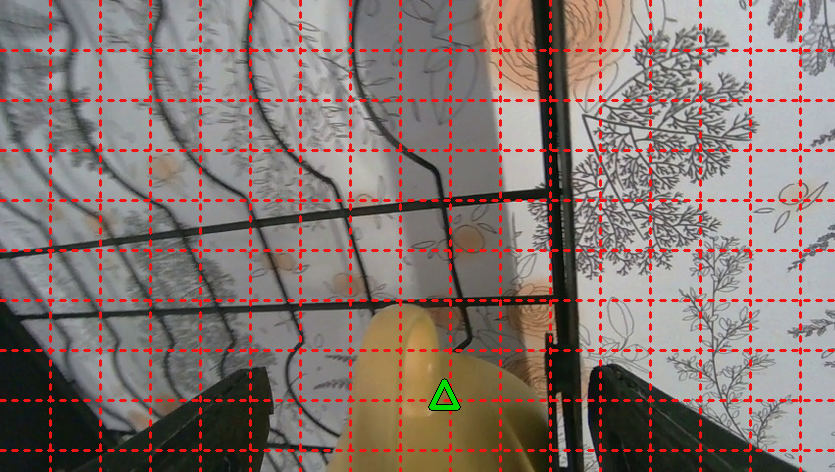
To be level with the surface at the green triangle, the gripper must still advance 2.3 cm.
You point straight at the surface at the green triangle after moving 0.5 cm to the right and 2.5 cm down.
